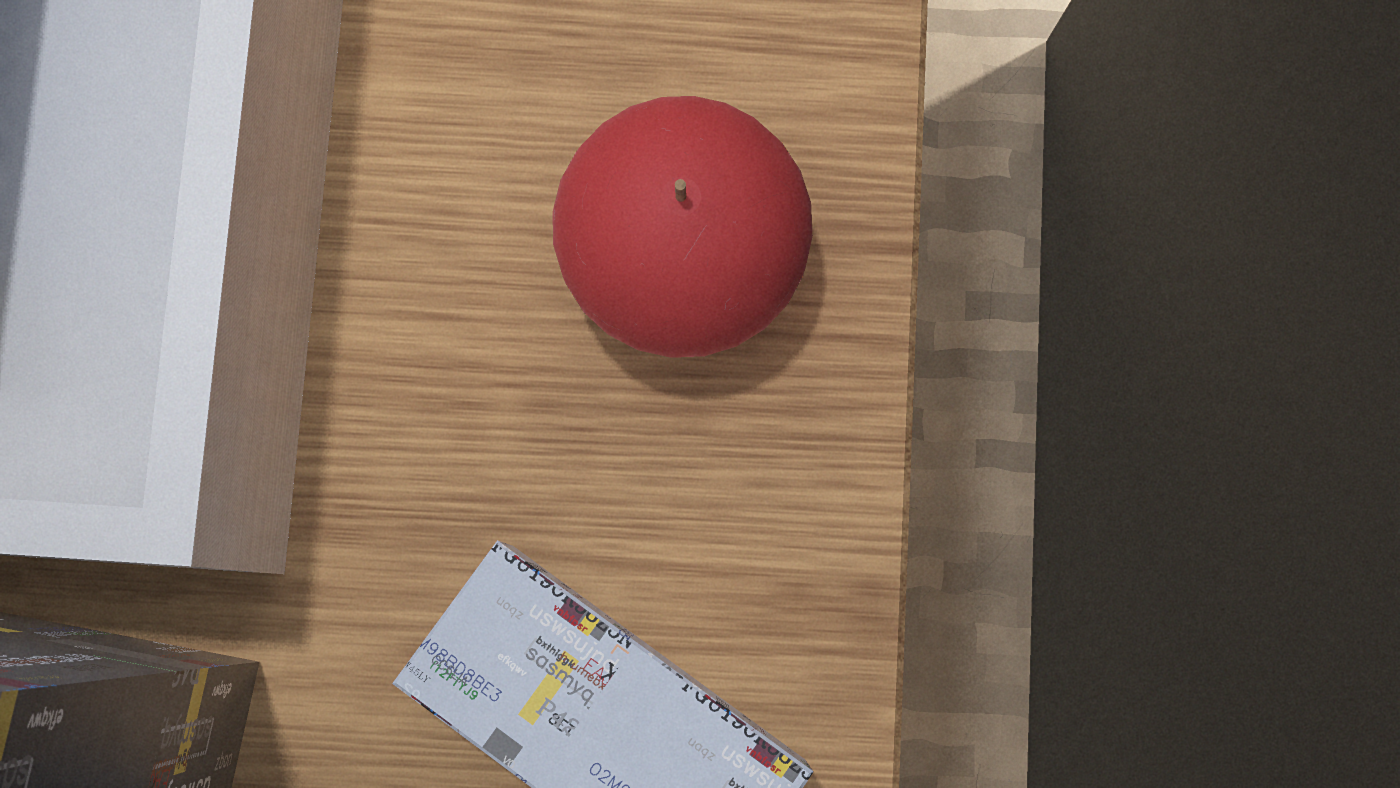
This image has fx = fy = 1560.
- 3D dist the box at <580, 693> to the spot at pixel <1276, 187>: 0.51 metres.
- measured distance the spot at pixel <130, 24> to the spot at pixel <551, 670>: 0.21 metres.
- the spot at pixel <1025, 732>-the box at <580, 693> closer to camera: The box at <580, 693>.
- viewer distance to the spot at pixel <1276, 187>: 0.74 metres.
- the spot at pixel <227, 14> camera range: 0.35 metres.
